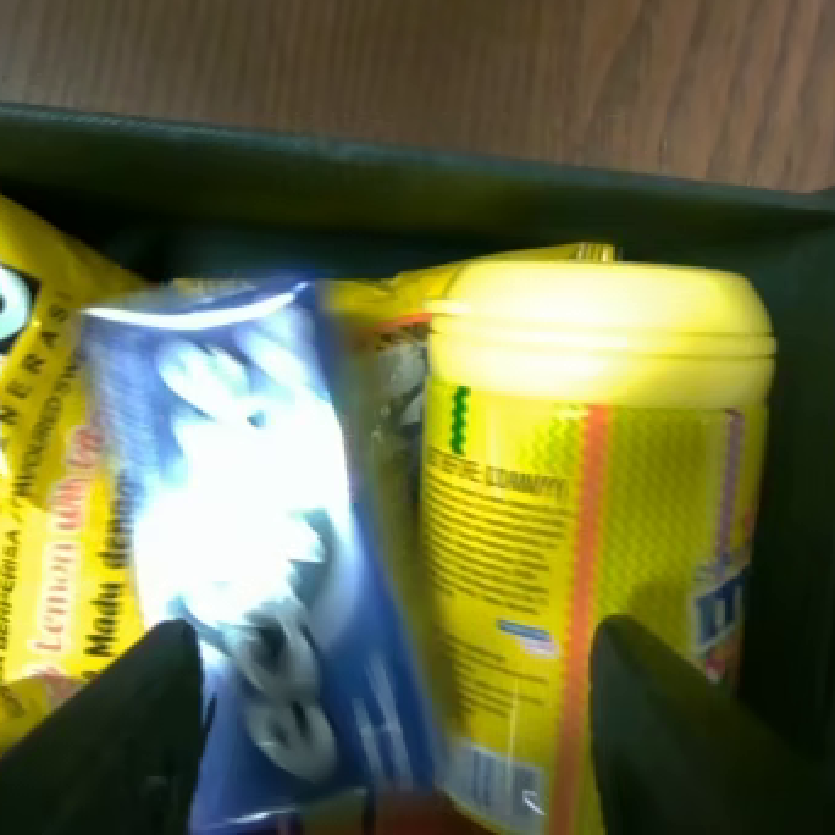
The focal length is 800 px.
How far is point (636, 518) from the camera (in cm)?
10.6
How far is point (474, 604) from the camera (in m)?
0.11
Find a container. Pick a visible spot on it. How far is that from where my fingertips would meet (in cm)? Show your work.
Where the fingertips would meet: at (384, 683), depth ~ 9.5 cm
Container: at (601, 360), depth ~ 10.4 cm
Forward = object depth - fingertip depth = 10.4 - 9.5 = 0.9 cm
Right of the fingertips ~ 2.8 cm
Down from the fingertips ~ -3.9 cm
Total distance = sqrt(forward**2 + right**2 + down**2) = sqrt(0.9**2 + 2.8**2 + (-3.9)**2) = 4.9 cm
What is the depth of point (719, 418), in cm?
10.8
